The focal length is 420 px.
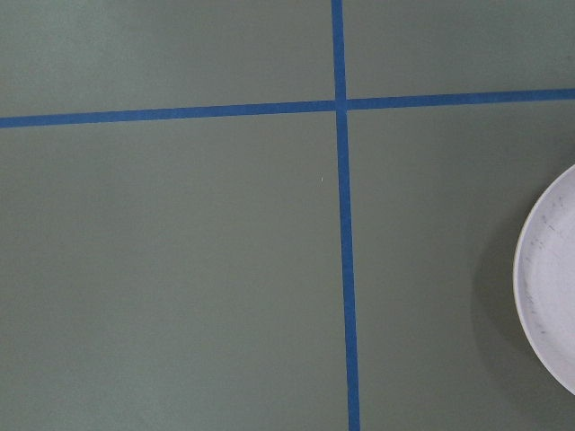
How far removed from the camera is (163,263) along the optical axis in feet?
1.255

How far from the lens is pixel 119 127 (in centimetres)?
38.8

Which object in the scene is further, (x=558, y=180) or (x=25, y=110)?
(x=25, y=110)

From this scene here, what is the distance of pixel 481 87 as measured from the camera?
371 mm

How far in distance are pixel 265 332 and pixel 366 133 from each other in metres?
0.201

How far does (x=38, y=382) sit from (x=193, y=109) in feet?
0.959

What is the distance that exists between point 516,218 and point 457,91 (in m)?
0.124

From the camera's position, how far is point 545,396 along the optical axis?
0.362 m

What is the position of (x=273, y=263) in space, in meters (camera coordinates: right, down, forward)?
(-0.013, 0.041, 0.377)

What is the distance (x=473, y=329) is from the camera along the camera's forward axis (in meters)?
0.366

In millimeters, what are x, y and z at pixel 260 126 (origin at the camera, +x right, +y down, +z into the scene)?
(-25, -84, 381)

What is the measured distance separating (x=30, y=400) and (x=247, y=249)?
24.7cm

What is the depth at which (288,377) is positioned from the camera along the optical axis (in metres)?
0.373

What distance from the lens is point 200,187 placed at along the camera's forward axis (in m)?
0.382

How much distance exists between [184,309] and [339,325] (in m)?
0.140

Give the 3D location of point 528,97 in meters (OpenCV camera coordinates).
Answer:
(0.213, -0.107, 0.368)

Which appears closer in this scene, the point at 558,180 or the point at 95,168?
the point at 558,180

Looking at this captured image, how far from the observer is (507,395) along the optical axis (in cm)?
36.3

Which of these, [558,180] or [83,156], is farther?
[83,156]

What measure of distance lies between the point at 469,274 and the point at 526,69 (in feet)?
0.619

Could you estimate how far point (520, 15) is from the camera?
1.214 ft
